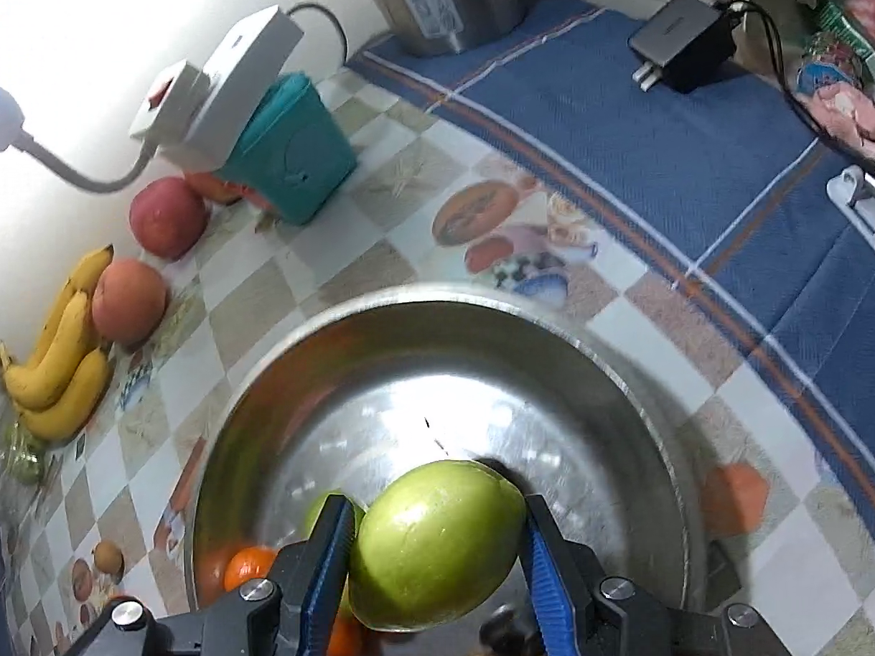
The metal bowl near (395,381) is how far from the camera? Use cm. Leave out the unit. 21.2
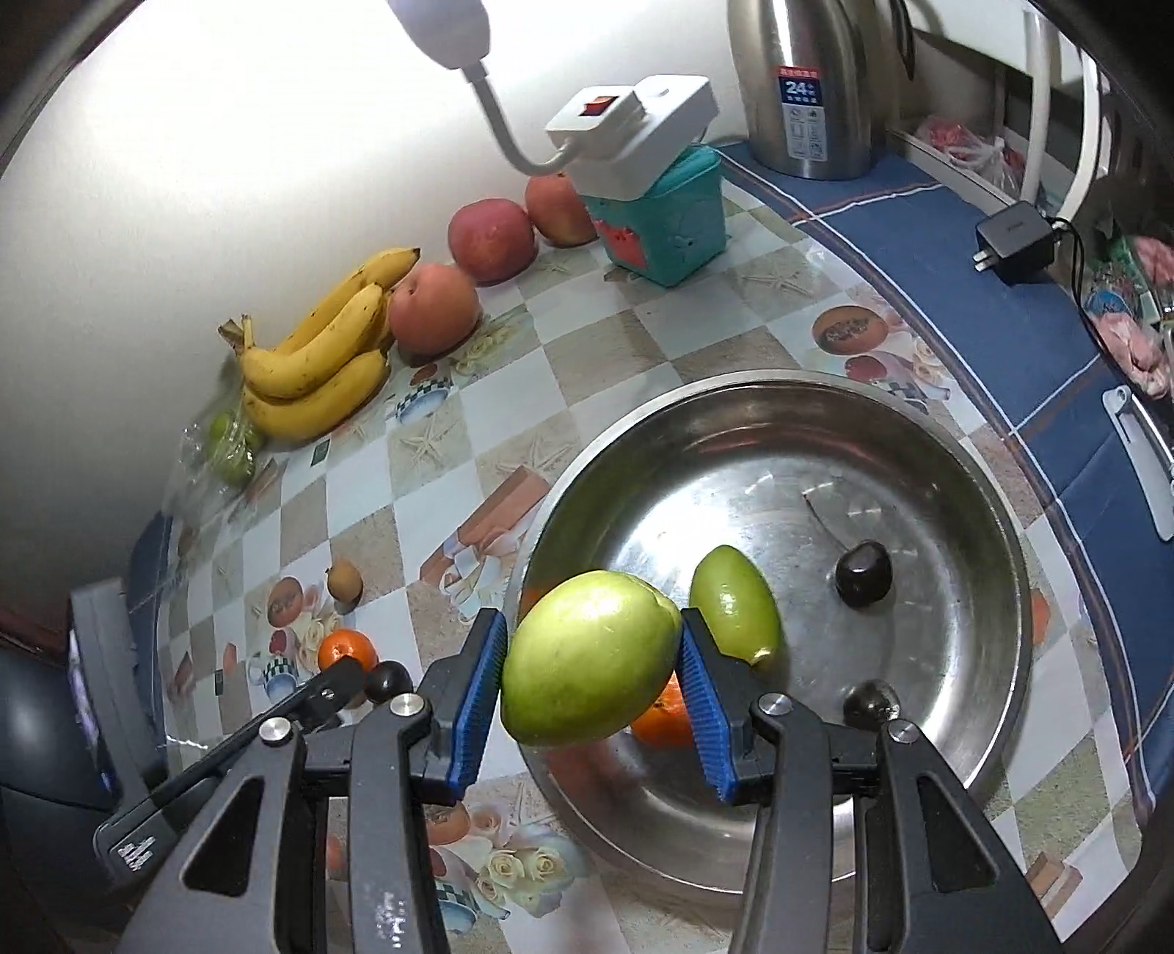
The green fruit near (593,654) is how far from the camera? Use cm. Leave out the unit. 9.3
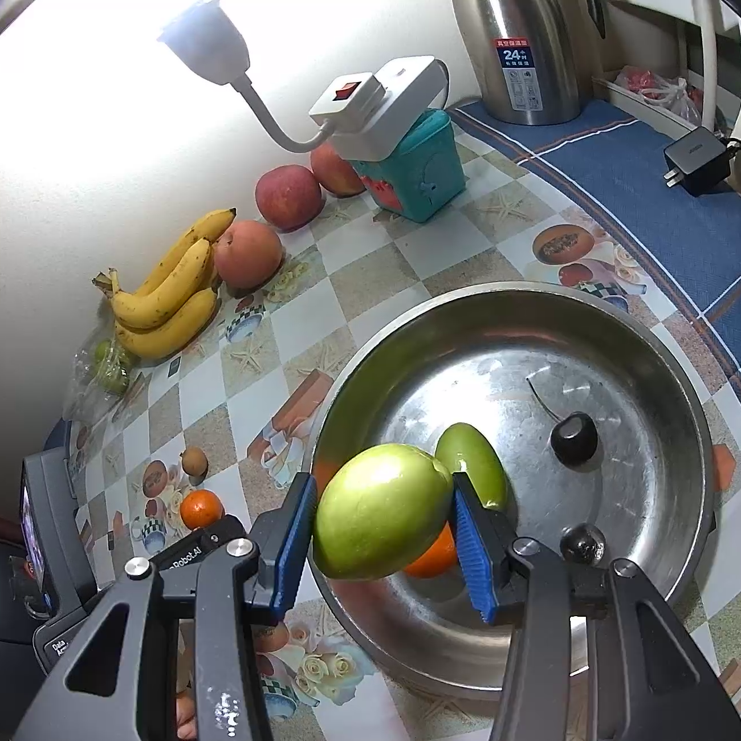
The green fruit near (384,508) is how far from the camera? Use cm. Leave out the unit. 9.2
